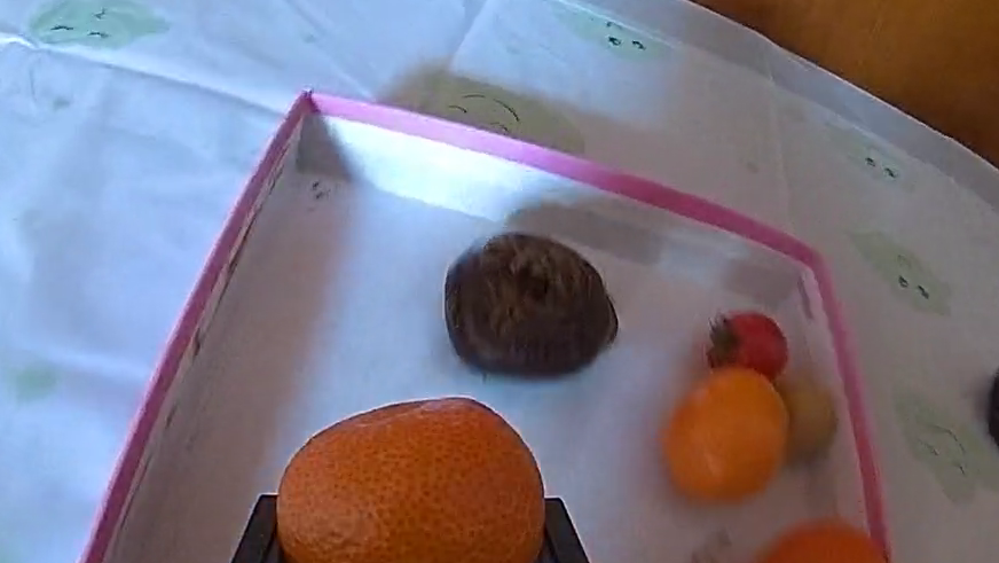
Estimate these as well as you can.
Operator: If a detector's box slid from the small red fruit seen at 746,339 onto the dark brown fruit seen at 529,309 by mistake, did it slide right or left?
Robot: left
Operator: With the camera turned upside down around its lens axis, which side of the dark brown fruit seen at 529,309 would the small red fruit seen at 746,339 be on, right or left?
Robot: left
